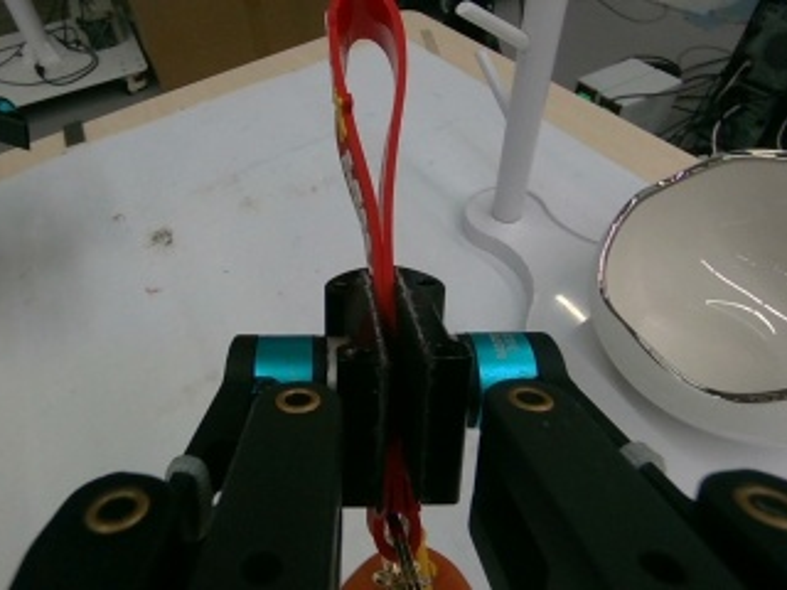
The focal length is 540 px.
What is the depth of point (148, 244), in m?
0.41
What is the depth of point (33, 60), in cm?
191.9
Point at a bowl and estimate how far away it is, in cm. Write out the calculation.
Position in the image: (721, 288)
Endpoints: (718, 158), (718, 433)
Span in pixels = 433 - 158 = 275 px
Real span ≈ 13.0 cm
Depth = focal length · real span / span in pixels = 540 · 13.0 / 275 = 25.5 cm
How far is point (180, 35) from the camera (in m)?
1.77
